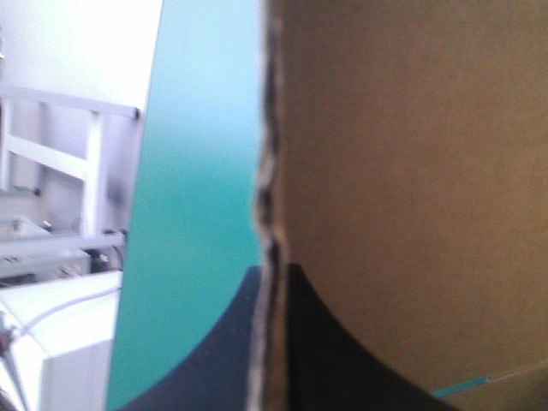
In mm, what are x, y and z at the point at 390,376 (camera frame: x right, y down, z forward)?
(19, 30, 67)

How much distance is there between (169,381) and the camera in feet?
0.22

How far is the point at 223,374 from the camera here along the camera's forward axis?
0.221ft

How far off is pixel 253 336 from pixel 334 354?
1.6cm

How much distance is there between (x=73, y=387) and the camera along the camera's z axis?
3.199 ft

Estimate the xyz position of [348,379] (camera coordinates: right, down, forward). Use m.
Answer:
(0.012, 0.030, 0.065)

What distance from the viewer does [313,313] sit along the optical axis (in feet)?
0.29

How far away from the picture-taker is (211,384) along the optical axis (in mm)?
64

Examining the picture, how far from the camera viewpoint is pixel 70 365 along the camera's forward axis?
0.97m

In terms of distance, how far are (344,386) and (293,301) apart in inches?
1.26

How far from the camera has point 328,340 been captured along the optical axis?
3.09 inches

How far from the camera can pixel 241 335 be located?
8.1cm

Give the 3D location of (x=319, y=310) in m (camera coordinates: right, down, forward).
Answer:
(0.010, 0.027, 0.091)

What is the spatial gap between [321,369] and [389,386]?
1.1 cm

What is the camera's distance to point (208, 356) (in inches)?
2.90
